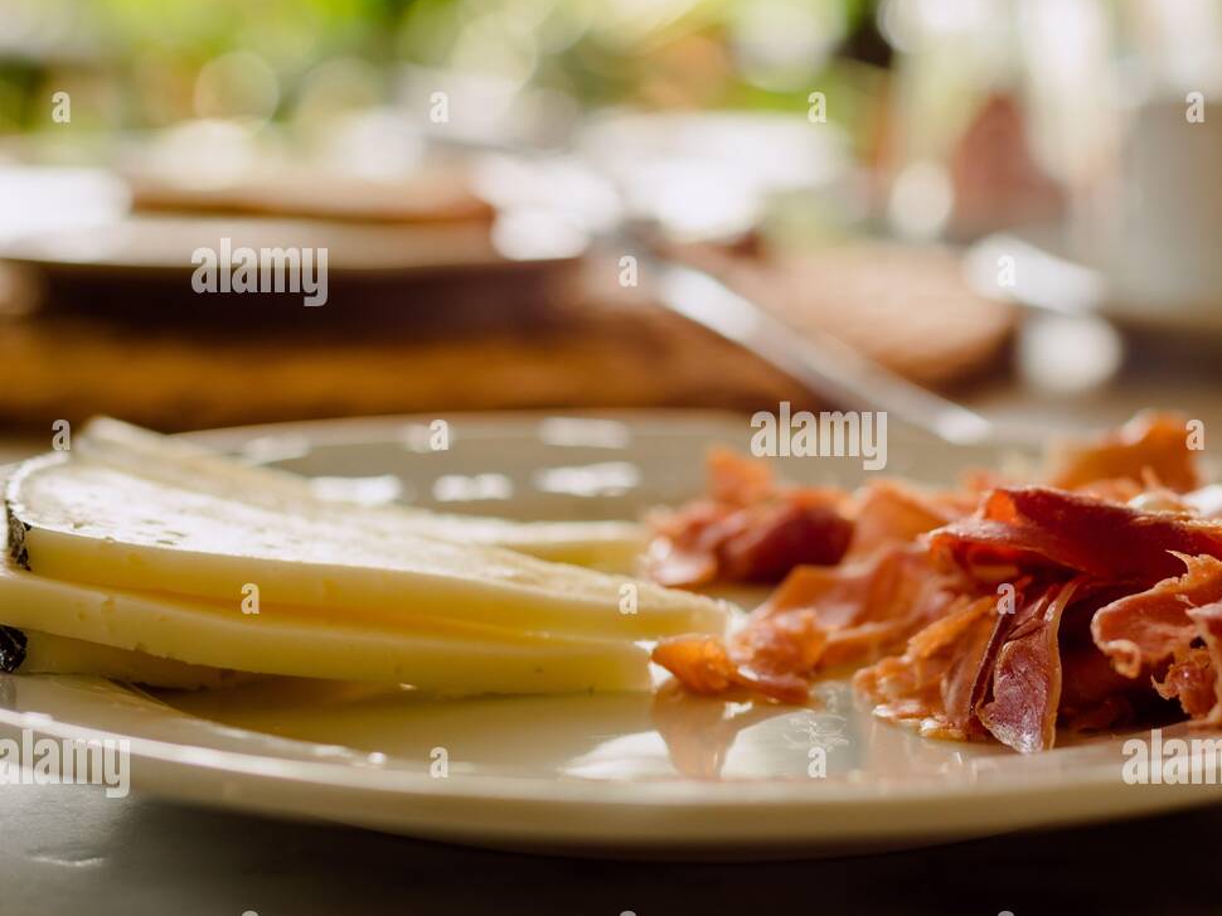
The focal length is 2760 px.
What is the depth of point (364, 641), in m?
0.368
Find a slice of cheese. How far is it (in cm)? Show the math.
Position in the image: (393, 515)
Opposite edges: (74, 442), (634, 560)
Apparent size = √((634 - 74)² + (560 - 442)²) = 572 px
Physical size ≈ 9.0 cm
Distance = focal length × physical size / apparent size = 2760 × 9.0 / 572 = 43.4 cm
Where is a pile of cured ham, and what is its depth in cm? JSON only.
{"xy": [1055, 591], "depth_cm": 37.3}
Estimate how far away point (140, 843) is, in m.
0.361
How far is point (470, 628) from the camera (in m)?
0.380
